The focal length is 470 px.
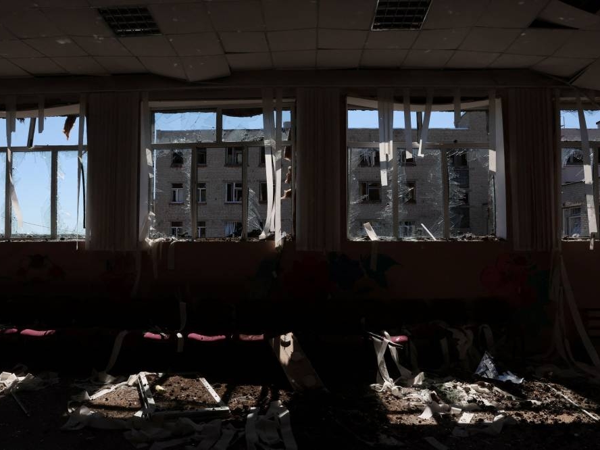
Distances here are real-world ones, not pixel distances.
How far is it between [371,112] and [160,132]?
105 inches

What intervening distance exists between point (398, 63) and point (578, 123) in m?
2.34

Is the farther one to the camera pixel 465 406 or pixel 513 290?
pixel 513 290

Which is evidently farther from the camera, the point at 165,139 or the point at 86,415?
the point at 165,139

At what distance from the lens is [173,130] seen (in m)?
5.99

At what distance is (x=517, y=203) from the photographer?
219 inches

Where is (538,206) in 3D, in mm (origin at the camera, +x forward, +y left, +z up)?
(5591, -2764, 216)

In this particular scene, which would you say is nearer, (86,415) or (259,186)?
(86,415)

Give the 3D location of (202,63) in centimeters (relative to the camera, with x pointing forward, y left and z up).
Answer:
(522, 108, 179)

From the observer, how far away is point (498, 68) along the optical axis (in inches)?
221

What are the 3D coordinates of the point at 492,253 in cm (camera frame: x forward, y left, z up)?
(564, -226, -34)

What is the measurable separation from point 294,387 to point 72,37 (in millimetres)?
4028

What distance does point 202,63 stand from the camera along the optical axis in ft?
17.1

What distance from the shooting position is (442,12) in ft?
14.0

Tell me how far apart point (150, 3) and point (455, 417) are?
4205mm

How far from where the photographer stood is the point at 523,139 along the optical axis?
222 inches

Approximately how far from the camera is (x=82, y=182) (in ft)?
19.2

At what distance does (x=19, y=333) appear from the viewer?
489 centimetres

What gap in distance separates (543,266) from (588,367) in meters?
1.17

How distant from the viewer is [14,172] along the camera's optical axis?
6.11 m

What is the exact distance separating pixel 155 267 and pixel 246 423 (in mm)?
2782
